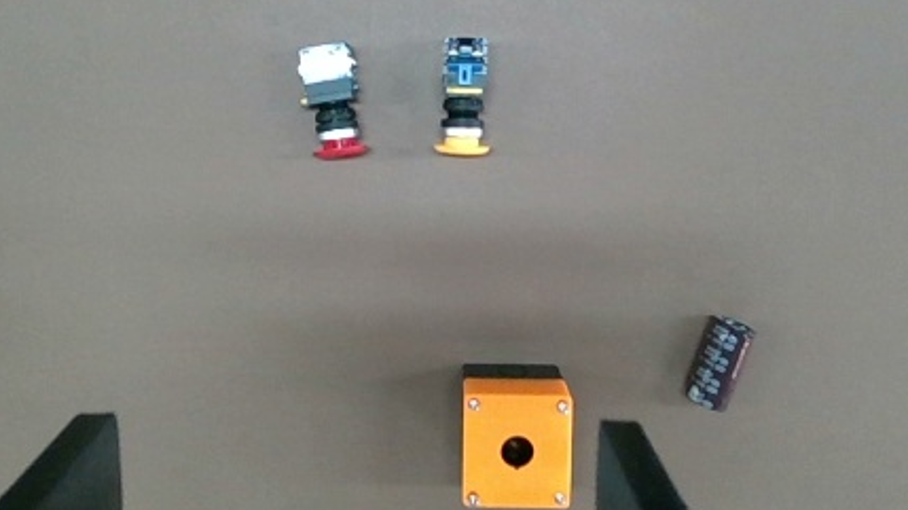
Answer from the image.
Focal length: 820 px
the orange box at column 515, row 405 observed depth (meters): 0.543
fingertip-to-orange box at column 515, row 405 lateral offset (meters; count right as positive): +0.077
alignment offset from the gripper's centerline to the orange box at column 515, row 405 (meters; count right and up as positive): [+0.077, -0.158]
